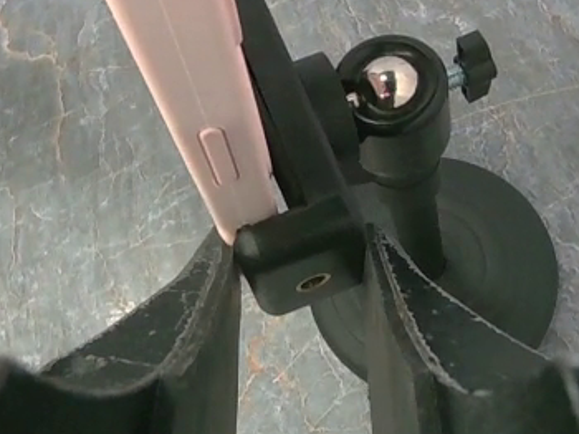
Prompt: Which is further off, the ball joint at 381,80 or the surface at 277,280?
Response: The ball joint at 381,80 sits farther back.

Prompt: From the viewpoint of this shot, is the surface at 558,289 under 460 millimetres away?
Response: Yes

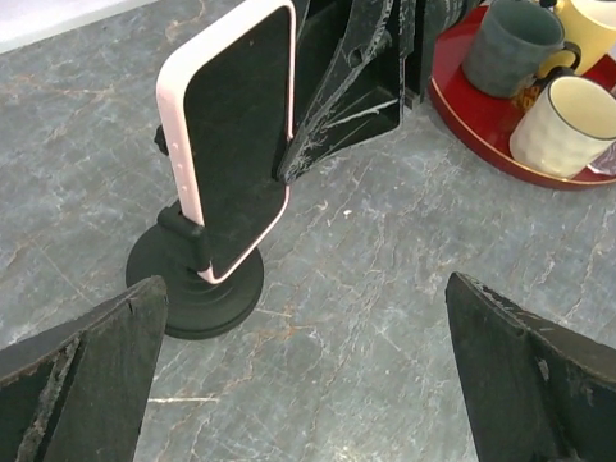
Prompt: Which is further off, the surface at 529,232 or the phone at 235,133?
Response: The surface at 529,232 sits farther back.

Prompt: From the viewpoint of this shot, is the surface at 241,396 under 600 millimetres away?
Response: Yes

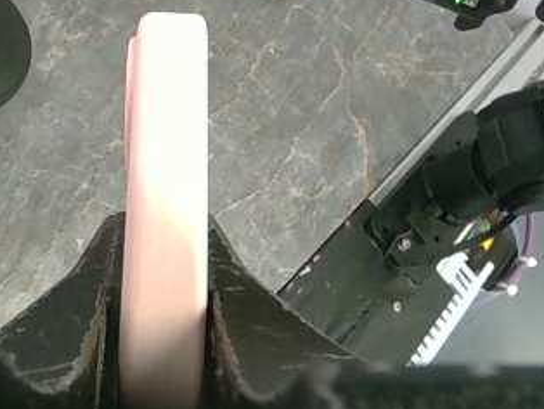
Prompt: Which is further off, the phone at 170,144 or the surface at 321,92?
Response: The surface at 321,92 sits farther back.

Prompt: From the viewpoint of this shot, is the surface at 283,293 under 300 millimetres away?
Response: No

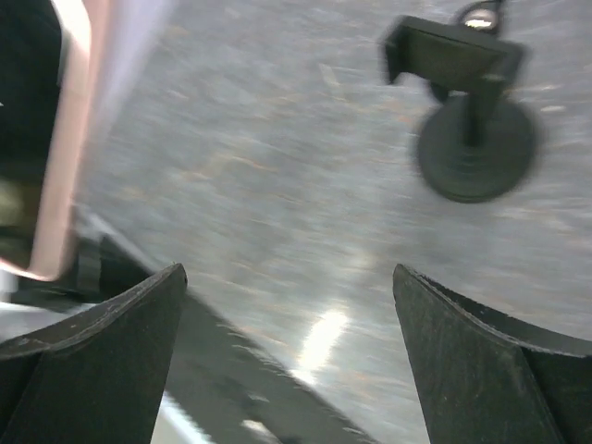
Prompt: Which is further off, the surface at 524,377 or the stand at 472,139?
Response: The stand at 472,139 sits farther back.

Prompt: From the viewpoint of this shot, is the surface at 180,302 under 80 millimetres away?
Response: No

